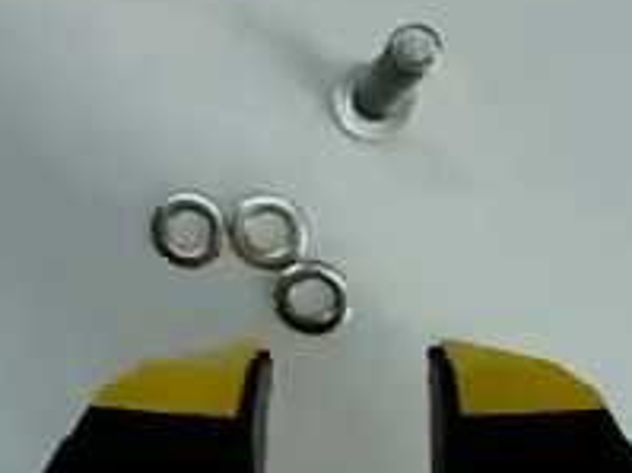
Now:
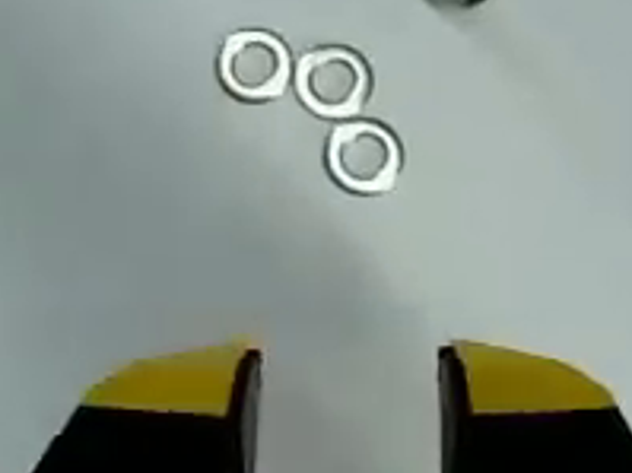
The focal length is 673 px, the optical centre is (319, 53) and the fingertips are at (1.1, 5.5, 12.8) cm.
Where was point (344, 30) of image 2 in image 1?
[270, 178]
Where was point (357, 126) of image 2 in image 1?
[300, 269]
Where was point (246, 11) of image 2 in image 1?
[171, 171]
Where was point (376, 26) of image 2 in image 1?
[300, 165]
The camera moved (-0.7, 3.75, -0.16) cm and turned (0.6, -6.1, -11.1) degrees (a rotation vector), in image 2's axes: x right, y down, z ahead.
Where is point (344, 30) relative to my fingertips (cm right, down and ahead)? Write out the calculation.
Match in image 1: (270, 178)
Lens distortion: small
Without the rotation = (270, 178) rotated by (-0.6, 6.1, 11.1) degrees = (317, 180)
Parallax in y = 180 - 30 = 150 px
Pixels from centre = 180 - 53 = 127 px
Depth = (focal length × move down - pixels from centre × move ahead) / parallax = (673 × 3.75 - 127 × (-0.16)) / 150 = (2523.75 - (-20.32)) / 150 = 2544.07 / 150 = 17.0 cm
Right of the camera = (x - centre x) × depth / focal length = (344 - 319) × 17.0 / 673 = 0.6 cm
Down from the camera = (y - centre y) × depth / focal length = (30 - 53) × 17.0 / 673 = -0.6 cm
From the fingertips = (right, down, depth) - fingertips = (0.6, -0.6, 17.0) - (1.1, 5.5, 12.8) = (-0.5, -6.1, 4.2) cm
Between the fingers? no
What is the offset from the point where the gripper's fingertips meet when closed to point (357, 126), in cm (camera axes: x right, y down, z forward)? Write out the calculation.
Match in image 1: (300, 269)
Lens distortion: small
Without the rotation = (300, 269) rotated by (-0.6, 6.1, 11.1) degrees = (329, 276)
Parallax in y = 276 - 126 = 150 px
Pixels from centre = 276 - 53 = 223 px
Depth = (focal length × move down - pixels from centre × move ahead) / parallax = (673 × 3.75 - 223 × (-0.16)) / 150 = (2523.75 - (-35.68)) / 150 = 2559.43 / 150 = 17.1 cm
Right of the camera = (x - centre x) × depth / focal length = (357 - 319) × 17.1 / 673 = 1.0 cm
Down from the camera = (y - centre y) × depth / focal length = (126 - 53) × 17.1 / 673 = 1.9 cm
From the fingertips = (right, down, depth) - fingertips = (1.0, 1.9, 17.1) - (1.1, 5.5, 12.8) = (-0.1, -3.6, 4.3) cm
Between the fingers? no
